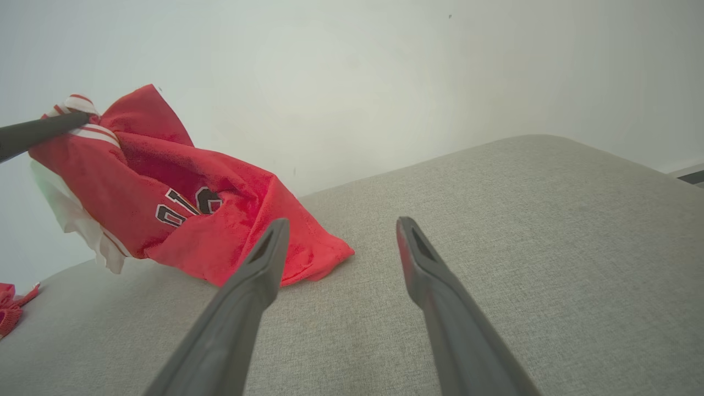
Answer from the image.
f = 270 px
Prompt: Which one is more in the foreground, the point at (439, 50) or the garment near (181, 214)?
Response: the garment near (181, 214)

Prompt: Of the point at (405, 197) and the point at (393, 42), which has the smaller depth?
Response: the point at (405, 197)

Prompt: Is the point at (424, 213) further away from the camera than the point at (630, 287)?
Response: yes

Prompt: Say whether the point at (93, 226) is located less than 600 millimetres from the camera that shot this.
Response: yes

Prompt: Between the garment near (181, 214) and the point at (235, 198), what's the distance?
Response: 60 millimetres

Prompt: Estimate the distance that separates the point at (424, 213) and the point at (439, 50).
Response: 391 millimetres

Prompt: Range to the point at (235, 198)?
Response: 283 millimetres

